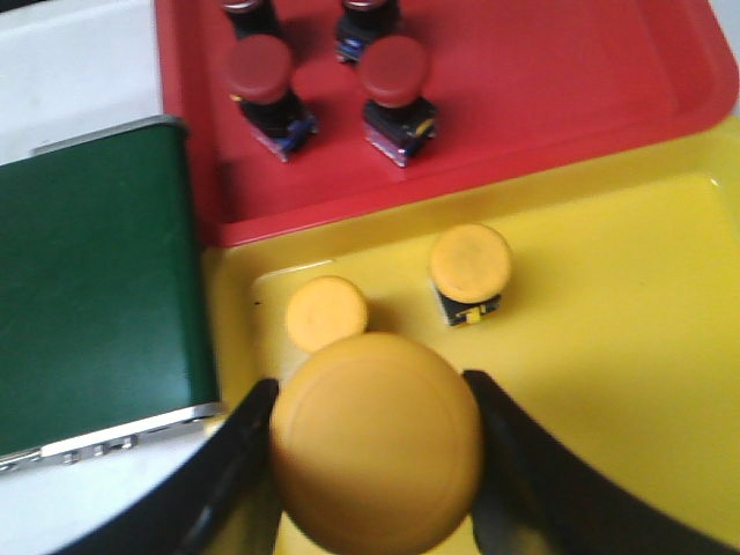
Question: distance the red button at x=394, y=64 and the red tray at x=540, y=86
[cm]
Answer: 12.0 centimeters

Question: What's the distance from my viewpoint to the yellow button at x=376, y=444 in cm?
Answer: 9.1 centimeters

Question: Let's figure out how wide the red button at x=394, y=64 is. [cm]
Answer: 3.5 centimeters

